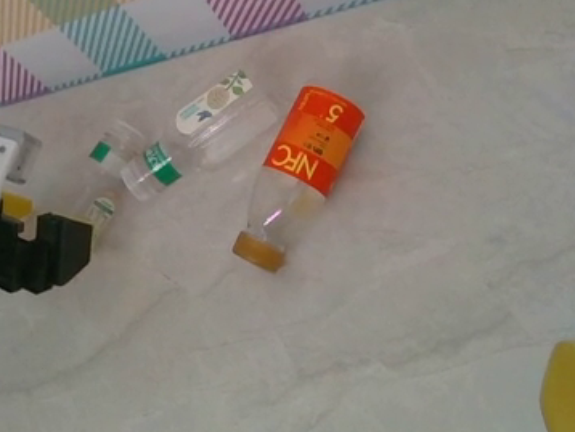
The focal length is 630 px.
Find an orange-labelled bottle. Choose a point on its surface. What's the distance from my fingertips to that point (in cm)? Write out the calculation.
Where the fingertips would meet: pixel (225, 378), depth ≈ 9.3 cm
Orange-labelled bottle: pixel (314, 142), depth ≈ 49.4 cm
Forward = object depth - fingertip depth = 49.4 - 9.3 = 40.1 cm
Right of the fingertips ≈ 7.5 cm
Down from the fingertips ≈ -3.4 cm
Total distance = sqrt(forward^2 + right^2 + down^2) = sqrt(40.1^2 + 7.5^2 + (-3.4)^2) = 40.9 cm
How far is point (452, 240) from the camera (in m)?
0.462
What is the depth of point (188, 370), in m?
0.511
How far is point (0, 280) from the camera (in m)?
0.514
